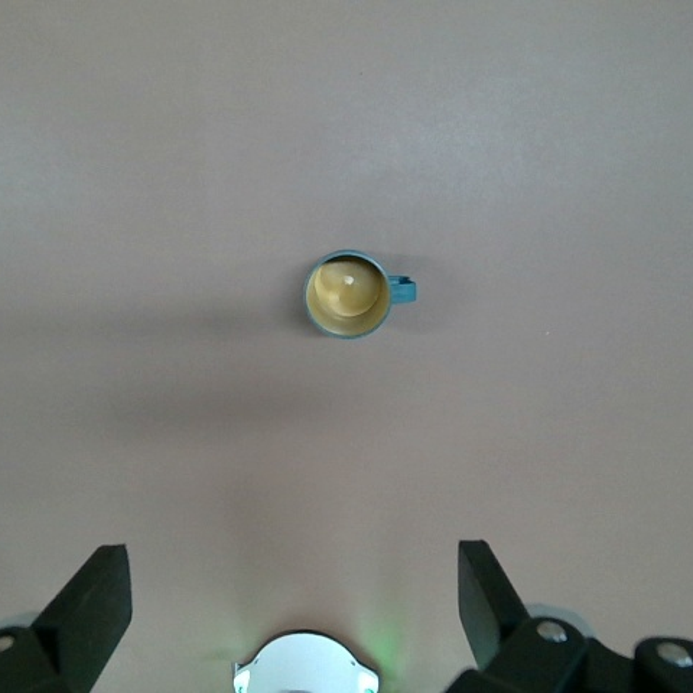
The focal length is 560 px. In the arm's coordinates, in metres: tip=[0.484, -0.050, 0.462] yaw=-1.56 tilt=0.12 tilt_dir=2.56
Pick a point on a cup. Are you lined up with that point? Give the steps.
Cup: pixel (351, 295)
Spot straight below the gripper: (344, 317)
Offset right in the picture ≈ 0.007 m
Offset up in the picture ≈ 0.022 m
Picture right, in the arm's axes = (cos(yaw), sin(yaw)) = (cos(-1.56), sin(-1.56)) = (0.011, -1.000)
Picture up, in the arm's axes = (-sin(yaw), cos(yaw)) = (1.000, 0.011)
Move = offset right × picture right + offset up × picture up = 0.007 × (0.011, -1.000) + 0.022 × (1.000, 0.011) = (0.022, -0.007) m
New position = tip + move = (0.484, -0.050) + (0.022, -0.007) = (0.506, -0.057) m
Distance to move = √(0.022² + (-0.007)²) = 0.023 m
Lined up (within 0.02 m)? 0.023 ≥ 0.02, so no
